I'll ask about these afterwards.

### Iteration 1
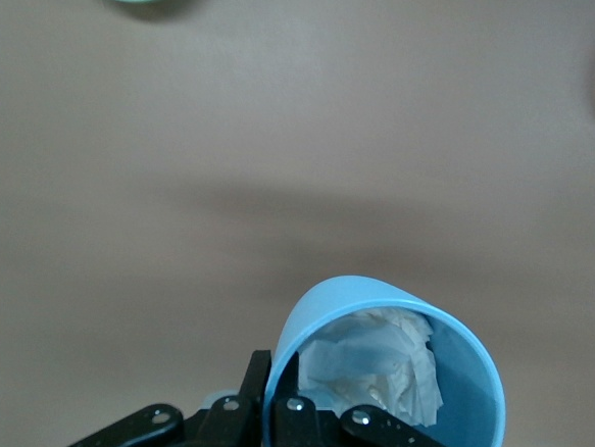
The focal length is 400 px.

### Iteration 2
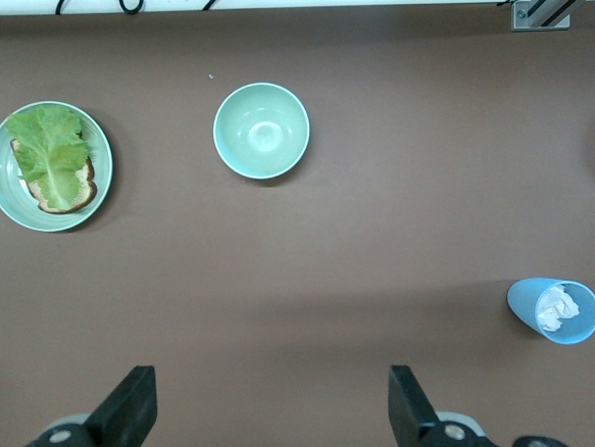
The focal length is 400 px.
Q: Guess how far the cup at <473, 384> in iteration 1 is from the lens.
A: about 15.0 cm
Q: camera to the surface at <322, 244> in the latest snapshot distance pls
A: about 60.1 cm
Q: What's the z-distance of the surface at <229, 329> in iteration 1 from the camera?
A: about 48.4 cm
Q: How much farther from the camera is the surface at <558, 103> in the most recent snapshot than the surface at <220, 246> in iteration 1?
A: 12.4 cm
